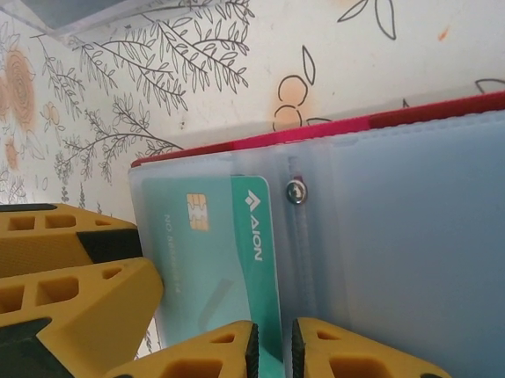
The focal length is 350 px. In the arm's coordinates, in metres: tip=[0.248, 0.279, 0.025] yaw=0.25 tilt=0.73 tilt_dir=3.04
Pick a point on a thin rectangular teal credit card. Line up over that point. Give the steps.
Thin rectangular teal credit card: at (211, 224)
Going straight down, the gripper lands at: (275, 336)
Offset right in the picture ~ -0.022 m
Offset up in the picture ~ 0.027 m
Picture right, in the arm's axes = (cos(yaw), sin(yaw)) = (cos(0.25), sin(0.25)) = (0.969, 0.247)
Picture up, in the arm's axes = (-sin(yaw), cos(yaw)) = (-0.247, 0.969)
Move = offset right * picture right + offset up * picture up = -0.022 * (0.969, 0.247) + 0.027 * (-0.247, 0.969) = (-0.028, 0.021) m
Goal = tip + move = (0.248, 0.279) + (-0.028, 0.021) = (0.220, 0.300) m
Length of the move = sqrt((-0.028)**2 + 0.021**2) = 0.035 m
Already lined up (within 0.02 m)? 0.035 >= 0.02, so no
